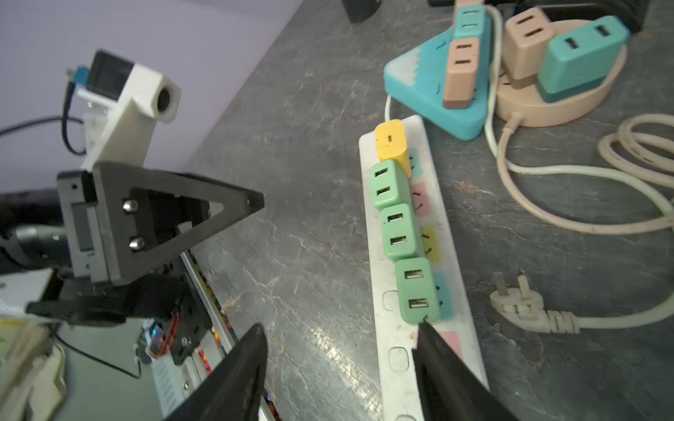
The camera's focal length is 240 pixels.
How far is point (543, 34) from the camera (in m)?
0.19
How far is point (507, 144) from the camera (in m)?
0.23
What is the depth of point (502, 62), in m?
0.24
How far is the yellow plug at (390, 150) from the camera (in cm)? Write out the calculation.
Real size ≈ 2.7 cm
Edges: (377, 153), (407, 148)
Size in pixels = √((407 - 377)² + (153 - 148)²) = 30 px
Depth = focal length × real size / size in pixels = 240 × 2.7 / 30 = 21.6 cm
